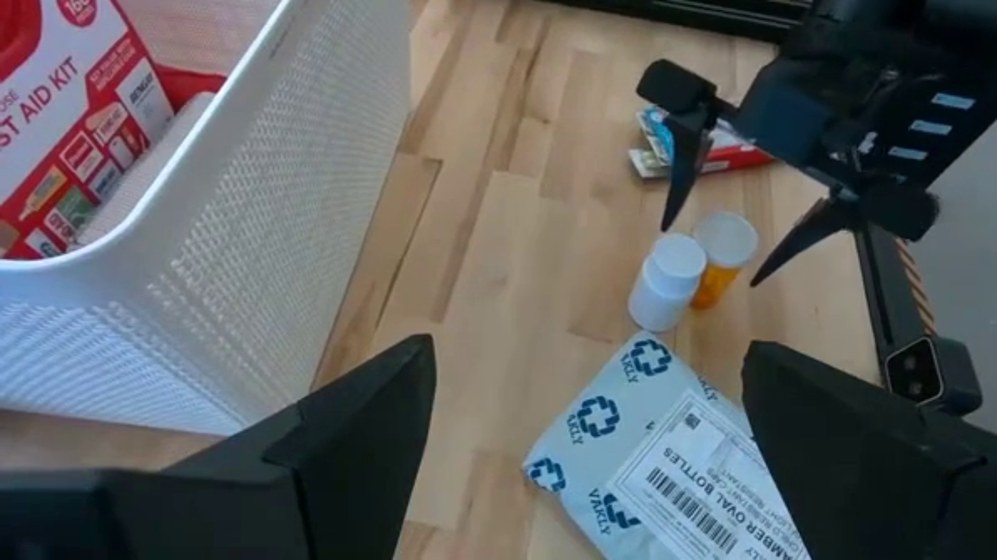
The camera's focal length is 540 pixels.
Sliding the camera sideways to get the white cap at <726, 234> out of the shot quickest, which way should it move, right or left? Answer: Left.
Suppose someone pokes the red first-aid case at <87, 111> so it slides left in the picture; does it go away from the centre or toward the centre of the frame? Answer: Away from the centre.
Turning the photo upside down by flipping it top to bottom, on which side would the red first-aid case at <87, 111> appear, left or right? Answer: Left.
